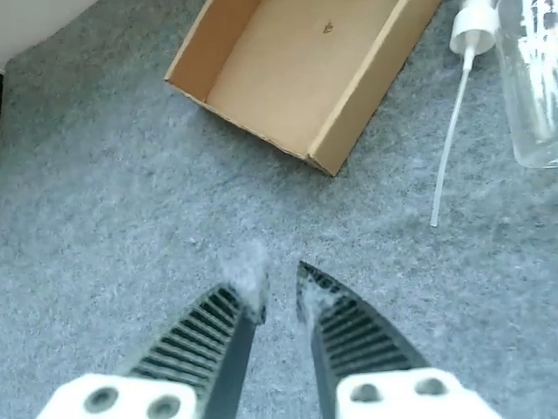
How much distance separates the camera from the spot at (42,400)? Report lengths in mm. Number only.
340

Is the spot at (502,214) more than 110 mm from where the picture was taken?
Yes

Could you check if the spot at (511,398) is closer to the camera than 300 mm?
Yes

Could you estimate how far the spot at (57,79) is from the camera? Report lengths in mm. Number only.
409

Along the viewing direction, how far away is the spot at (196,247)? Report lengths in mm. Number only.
286

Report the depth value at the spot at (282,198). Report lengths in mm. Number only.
258

